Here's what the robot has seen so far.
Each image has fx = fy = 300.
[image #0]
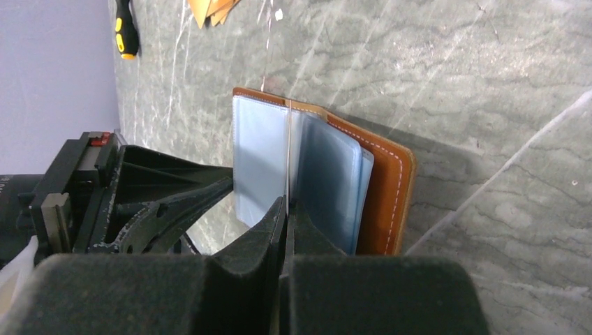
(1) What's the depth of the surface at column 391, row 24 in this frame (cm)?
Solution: 12.1 cm
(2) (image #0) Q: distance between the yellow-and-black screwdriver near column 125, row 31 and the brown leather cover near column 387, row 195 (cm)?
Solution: 42.6 cm
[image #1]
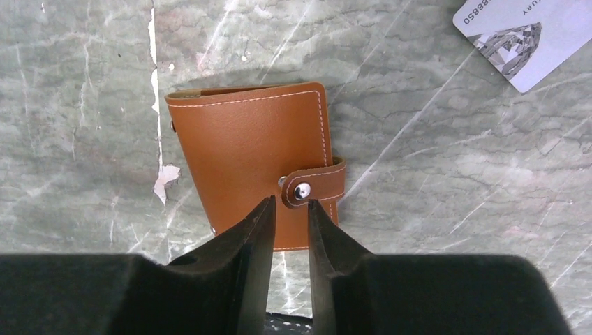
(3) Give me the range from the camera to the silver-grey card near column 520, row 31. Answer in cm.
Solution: 13.0 cm
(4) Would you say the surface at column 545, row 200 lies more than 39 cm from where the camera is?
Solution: no
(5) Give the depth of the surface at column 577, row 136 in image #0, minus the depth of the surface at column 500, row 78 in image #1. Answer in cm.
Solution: -6.3 cm
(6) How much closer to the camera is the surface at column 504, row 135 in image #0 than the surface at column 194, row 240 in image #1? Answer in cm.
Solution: 11.7 cm
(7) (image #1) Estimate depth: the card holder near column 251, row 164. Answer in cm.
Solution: 15.6 cm
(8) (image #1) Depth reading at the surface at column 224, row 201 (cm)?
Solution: 17.2 cm
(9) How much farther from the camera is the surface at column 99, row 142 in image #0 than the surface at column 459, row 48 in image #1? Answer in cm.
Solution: 3.5 cm
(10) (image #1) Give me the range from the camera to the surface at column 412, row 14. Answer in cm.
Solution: 13.3 cm
